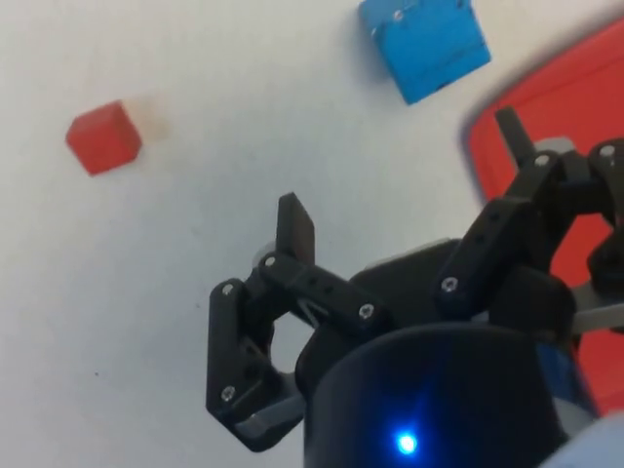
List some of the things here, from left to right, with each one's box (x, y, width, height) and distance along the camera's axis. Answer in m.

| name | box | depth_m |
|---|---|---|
| red cube | [66, 101, 76, 75] | 0.346 |
| blue cube | [360, 0, 131, 104] | 0.306 |
| red plastic tray | [469, 20, 155, 391] | 0.379 |

